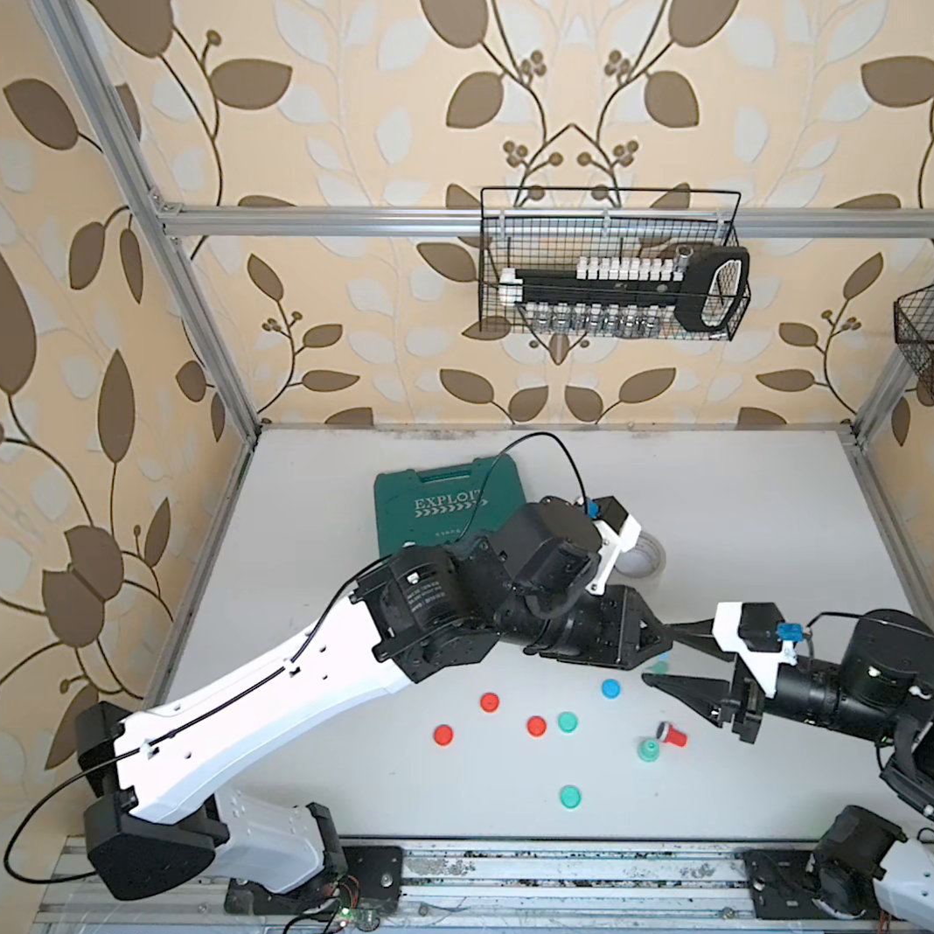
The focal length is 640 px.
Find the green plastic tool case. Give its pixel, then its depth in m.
(427, 500), 1.061 m
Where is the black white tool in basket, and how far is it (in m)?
(707, 290), 0.853 m
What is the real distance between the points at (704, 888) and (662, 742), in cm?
16.7
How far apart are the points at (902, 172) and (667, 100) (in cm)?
35.4
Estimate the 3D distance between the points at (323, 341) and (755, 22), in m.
0.768
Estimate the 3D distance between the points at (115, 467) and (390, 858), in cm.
62.5
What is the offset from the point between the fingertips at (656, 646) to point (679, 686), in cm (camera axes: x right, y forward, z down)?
1.5, -2.7, 3.0
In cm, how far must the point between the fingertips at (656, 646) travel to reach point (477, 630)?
23.4
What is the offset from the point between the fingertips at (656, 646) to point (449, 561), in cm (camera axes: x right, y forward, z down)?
-18.1, -12.8, -9.4
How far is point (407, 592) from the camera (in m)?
0.434
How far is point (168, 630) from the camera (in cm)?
102.0
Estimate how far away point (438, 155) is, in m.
0.873
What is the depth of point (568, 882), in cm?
76.4
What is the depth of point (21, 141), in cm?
71.7
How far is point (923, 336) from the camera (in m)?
0.811
